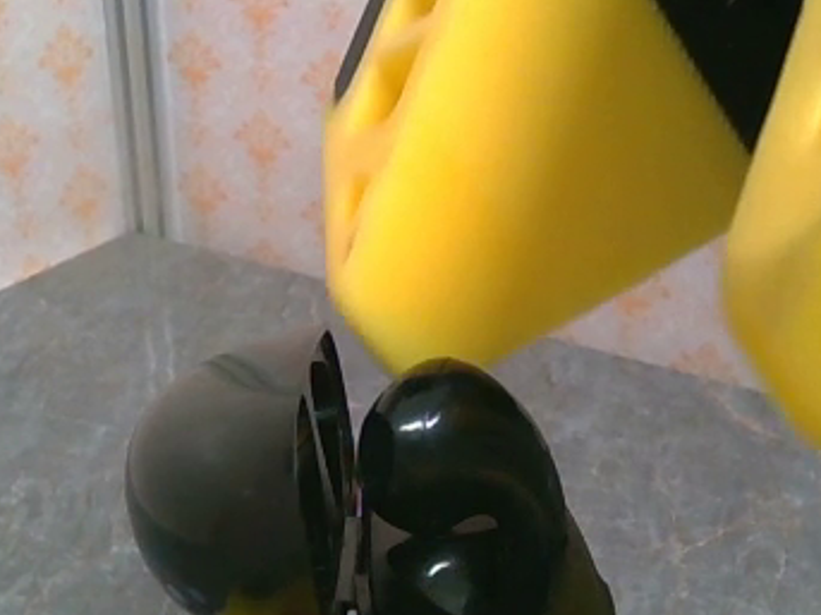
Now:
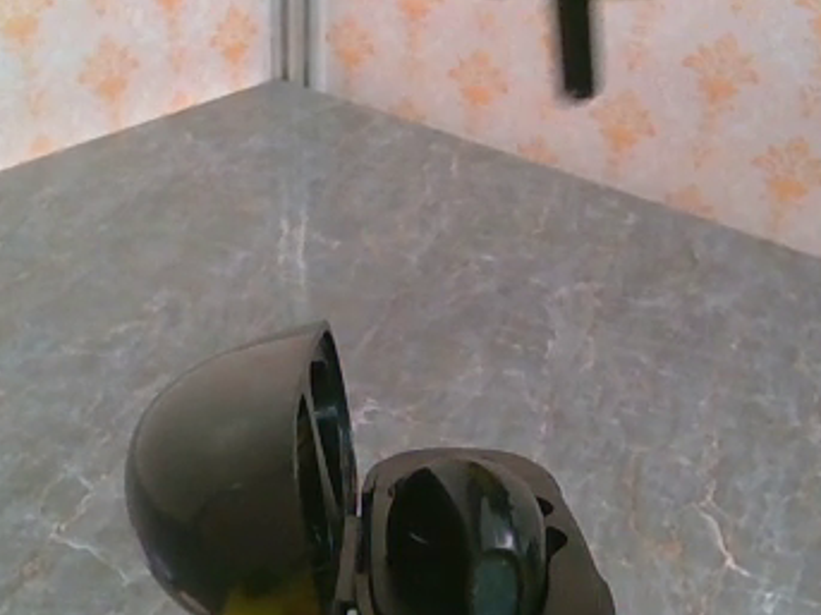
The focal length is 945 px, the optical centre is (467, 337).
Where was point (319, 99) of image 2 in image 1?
[176, 249]
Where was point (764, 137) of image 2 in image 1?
hidden
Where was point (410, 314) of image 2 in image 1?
hidden
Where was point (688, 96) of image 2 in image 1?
hidden
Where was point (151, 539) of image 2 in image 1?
on the gripper
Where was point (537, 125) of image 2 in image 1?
hidden
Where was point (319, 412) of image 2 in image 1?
on the gripper
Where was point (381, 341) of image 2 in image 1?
hidden
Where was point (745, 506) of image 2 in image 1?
out of view
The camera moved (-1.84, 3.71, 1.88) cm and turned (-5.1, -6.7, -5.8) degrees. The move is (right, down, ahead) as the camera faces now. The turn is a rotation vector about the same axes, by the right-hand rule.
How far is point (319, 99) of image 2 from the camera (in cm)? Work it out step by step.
Same point in image 1: (176, 249)
Lens distortion: small
With the camera's turn undone = (176, 249) rotated by (5.1, 6.7, 5.8) degrees = (304, 144)
Parallax in y = 144 - 99 = 45 px
Pixels from centre = 144 - 337 = -193 px
Depth = (focal length · move down - pixels from centre · move ahead) / parallax = (945 · 3.71 - (-193) · 1.88) / 45 = (3505.95 - (-362.84)) / 45 = 3868.79 / 45 = 86.0 cm
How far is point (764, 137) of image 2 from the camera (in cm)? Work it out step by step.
Same point in image 1: hidden, so can't triangulate
Depth by eye ≈ 71.9 cm
